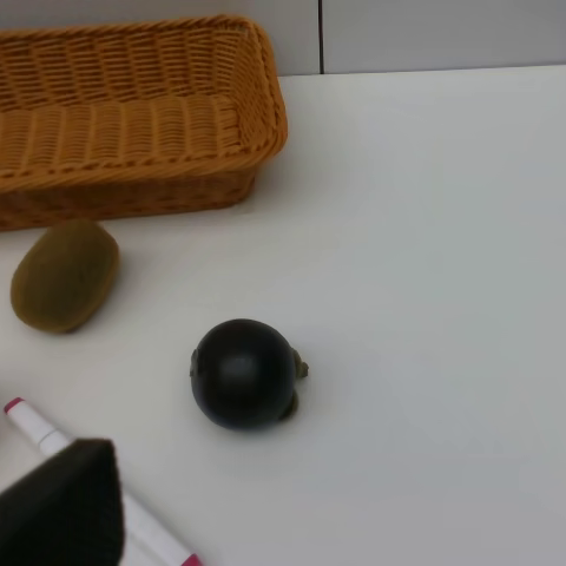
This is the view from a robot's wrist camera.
Is the marker at column 146, row 531 still farther away than 10 cm along the line the tool tip is pointing?
Answer: yep
Is the dark fruit at column 245, row 370 still farther away than 10 cm along the line the tool tip is pointing?
Answer: yep
Please state the horizontal and vertical adjustment that aligns the gripper's axis with the marker at column 146, row 531.
Answer: left: 11.9 cm, down: 18.6 cm
Could you tell me how far to the left or right the dark fruit at column 245, row 370 is from the fingers?
Answer: left: 7.0 cm
